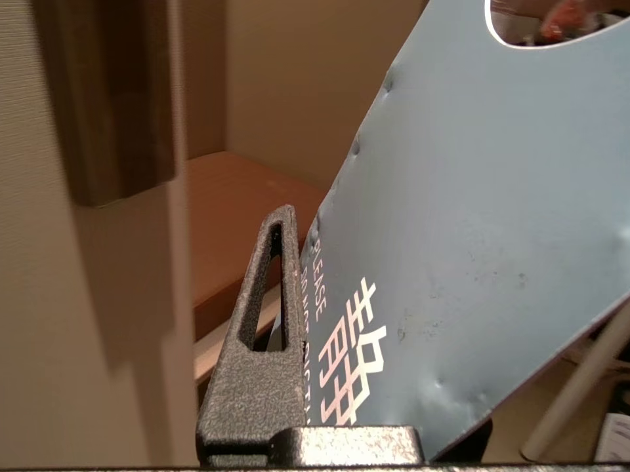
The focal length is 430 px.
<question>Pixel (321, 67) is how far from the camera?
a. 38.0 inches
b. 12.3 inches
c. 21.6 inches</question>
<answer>a. 38.0 inches</answer>
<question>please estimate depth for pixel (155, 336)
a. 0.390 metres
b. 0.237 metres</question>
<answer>a. 0.390 metres</answer>
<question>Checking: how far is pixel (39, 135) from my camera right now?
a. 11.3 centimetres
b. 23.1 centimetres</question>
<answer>b. 23.1 centimetres</answer>
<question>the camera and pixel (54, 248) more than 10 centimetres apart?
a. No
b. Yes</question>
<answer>b. Yes</answer>
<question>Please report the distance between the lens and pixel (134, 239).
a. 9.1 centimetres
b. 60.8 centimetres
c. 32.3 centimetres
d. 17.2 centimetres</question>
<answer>c. 32.3 centimetres</answer>
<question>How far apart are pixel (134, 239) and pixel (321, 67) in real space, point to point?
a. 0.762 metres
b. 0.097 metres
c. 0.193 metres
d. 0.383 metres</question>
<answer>a. 0.762 metres</answer>
